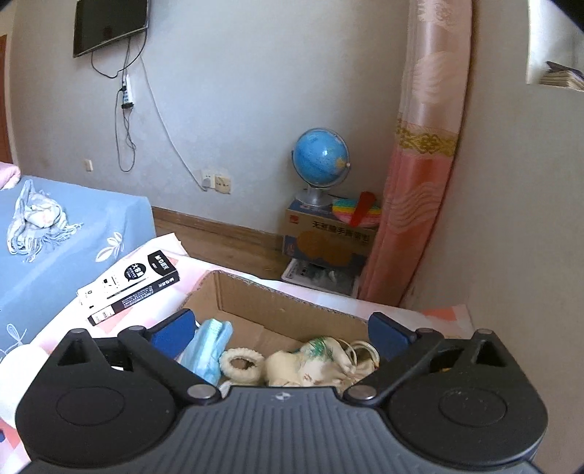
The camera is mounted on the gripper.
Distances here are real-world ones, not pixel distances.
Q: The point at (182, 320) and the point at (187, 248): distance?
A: 130.4 cm
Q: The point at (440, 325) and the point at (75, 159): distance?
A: 228.0 cm
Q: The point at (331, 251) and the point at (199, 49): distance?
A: 104.7 cm
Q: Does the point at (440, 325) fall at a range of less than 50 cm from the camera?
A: yep
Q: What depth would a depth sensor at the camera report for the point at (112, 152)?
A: 135.8 cm
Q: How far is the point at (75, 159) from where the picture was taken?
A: 150.3 cm
